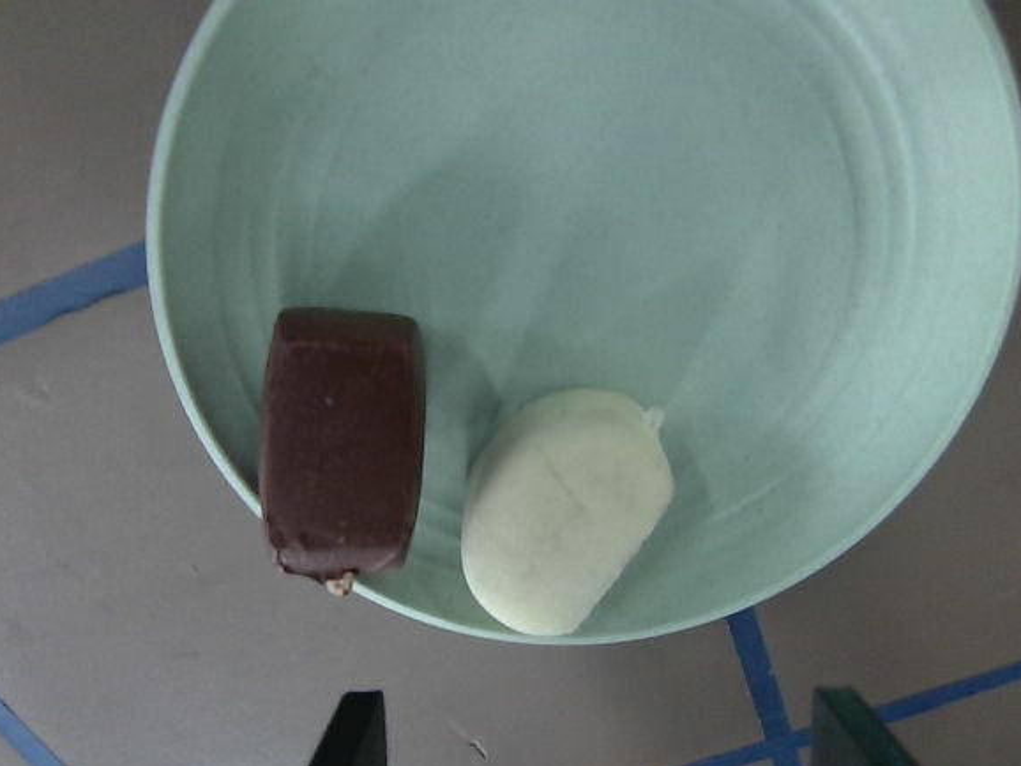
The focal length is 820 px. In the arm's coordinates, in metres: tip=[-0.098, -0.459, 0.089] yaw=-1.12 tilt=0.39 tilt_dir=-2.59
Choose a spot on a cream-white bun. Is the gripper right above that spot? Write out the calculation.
Cream-white bun: at (566, 510)
Spot straight below the gripper: (572, 564)
Gap right in the image ≈ -0.002 m
Gap up in the image ≈ 0.015 m
Image right, in the arm's axes = (cos(yaw), sin(yaw)) = (cos(-1.12), sin(-1.12)) = (0.436, -0.900)
Image up, in the arm's axes = (-sin(yaw), cos(yaw)) = (0.900, 0.436)
Move = gap right * image right + gap up * image up = -0.002 * (0.436, -0.900) + 0.015 * (0.900, 0.436) = (0.013, 0.008) m
Target = tip + move = (-0.098, -0.459) + (0.013, 0.008) = (-0.085, -0.451) m
Distance to move = sqrt(0.013^2 + 0.008^2) = 0.015 m
Lined up (within 0.02 m)? 0.015 < 0.02, so yes
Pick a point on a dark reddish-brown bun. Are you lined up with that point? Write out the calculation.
Dark reddish-brown bun: at (341, 443)
Spot straight below the gripper: (572, 564)
Gap right in the image ≈ -0.051 m
Gap up in the image ≈ 0.038 m
Image right, in the arm's axes = (cos(yaw), sin(yaw)) = (cos(-1.12), sin(-1.12)) = (0.436, -0.900)
Image up, in the arm's axes = (-sin(yaw), cos(yaw)) = (0.900, 0.436)
Move = gap right * image right + gap up * image up = -0.051 * (0.436, -0.900) + 0.038 * (0.900, 0.436) = (0.012, 0.062) m
Target = tip + move = (-0.098, -0.459) + (0.012, 0.062) = (-0.086, -0.397) m
Distance to move = sqrt(0.012^2 + 0.062^2) = 0.063 m
Lined up (within 0.02 m)? 0.063 >= 0.02, so no
